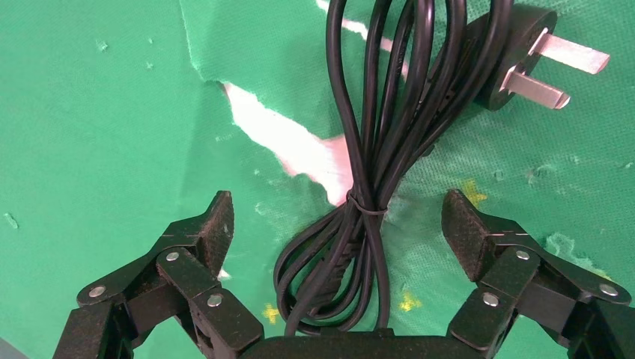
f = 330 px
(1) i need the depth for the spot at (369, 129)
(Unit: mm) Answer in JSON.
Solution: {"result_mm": 143}
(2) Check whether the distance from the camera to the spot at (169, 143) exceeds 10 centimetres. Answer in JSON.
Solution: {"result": true}
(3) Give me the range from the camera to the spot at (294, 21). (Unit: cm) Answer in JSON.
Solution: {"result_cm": 15.3}
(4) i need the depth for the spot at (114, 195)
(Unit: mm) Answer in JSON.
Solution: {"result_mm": 225}
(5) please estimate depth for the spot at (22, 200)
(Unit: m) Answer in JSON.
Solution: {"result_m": 0.257}
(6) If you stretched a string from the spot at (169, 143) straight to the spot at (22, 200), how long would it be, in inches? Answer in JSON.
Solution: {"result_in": 6.3}
